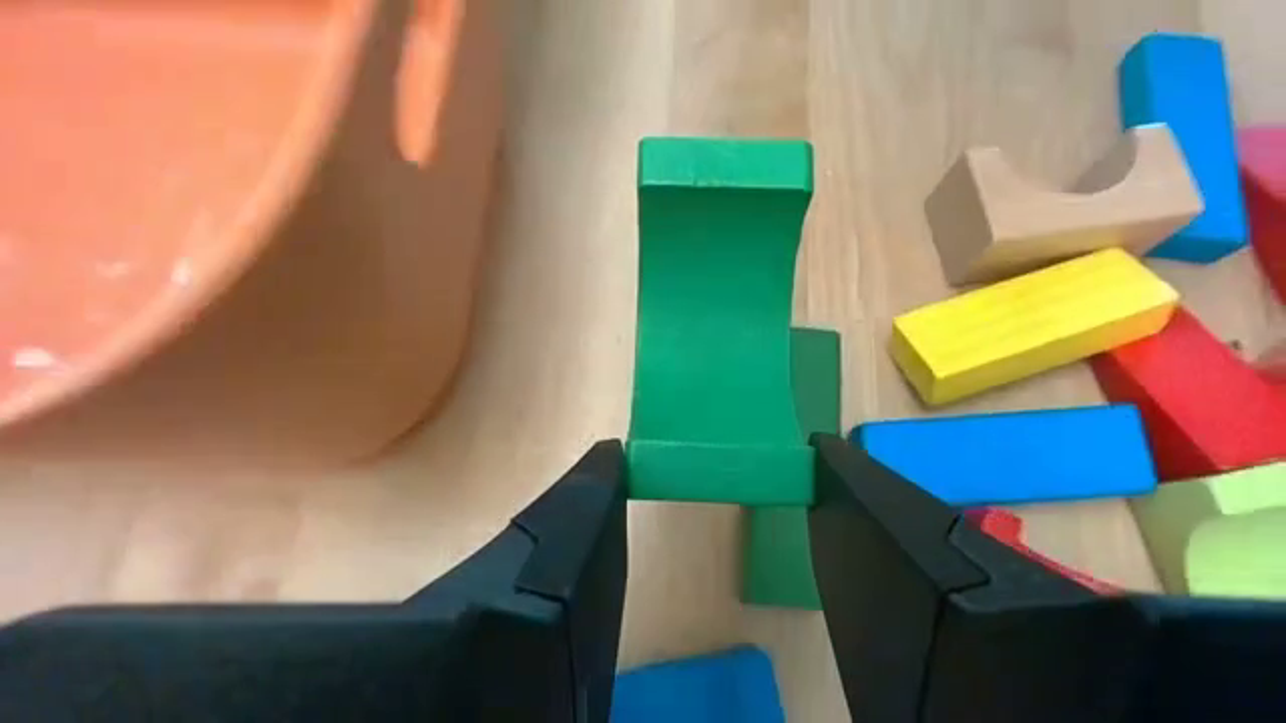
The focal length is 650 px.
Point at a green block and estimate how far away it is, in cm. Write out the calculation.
Pixel: (716, 450)
Edge pixels: (719, 141), (719, 501)
Size in pixels = 501 − 141 = 360 px
True size ≈ 5.9 cm
Distance from the camera = focal length × true size ÷ size in pixels = 650 × 5.9 ÷ 360 = 10.7 cm
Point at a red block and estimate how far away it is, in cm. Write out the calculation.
Pixel: (1212, 408)
Edge pixels: (1156, 336), (1242, 466)
Size in pixels = √((1242 − 1156)² + (466 − 336)²) = 156 px
True size ≈ 4.0 cm
Distance from the camera = focal length × true size ÷ size in pixels = 650 × 4.0 ÷ 156 = 16.7 cm
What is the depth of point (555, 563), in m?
0.066
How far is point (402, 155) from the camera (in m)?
0.110
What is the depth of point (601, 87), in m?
0.223
